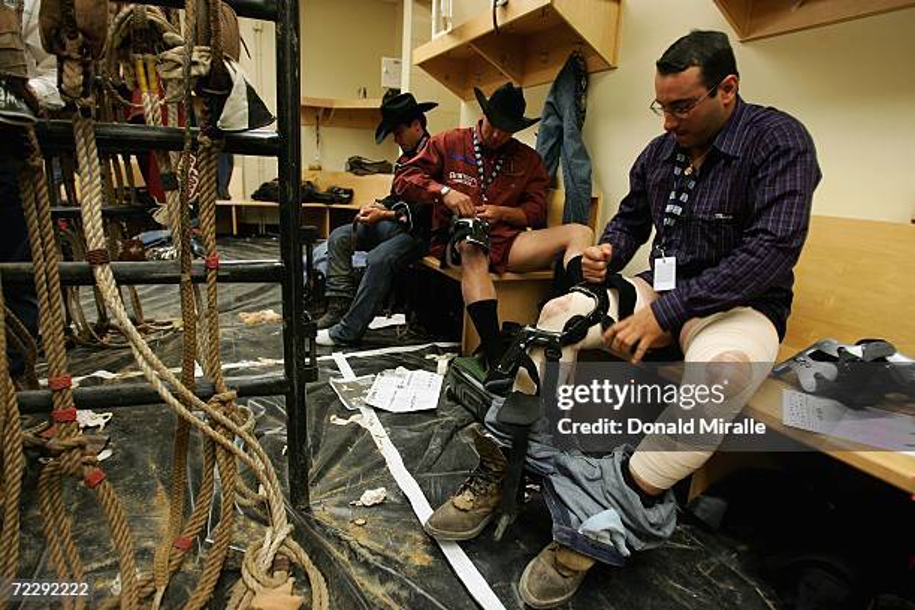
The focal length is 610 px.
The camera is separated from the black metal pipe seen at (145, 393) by 46.9 inches.
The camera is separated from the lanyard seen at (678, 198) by 62.3 inches.
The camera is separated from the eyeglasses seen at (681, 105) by 56.4 inches.
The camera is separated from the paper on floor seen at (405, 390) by 84.3 inches.
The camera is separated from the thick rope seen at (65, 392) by 42.4 inches.
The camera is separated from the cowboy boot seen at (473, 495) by 55.6 inches.
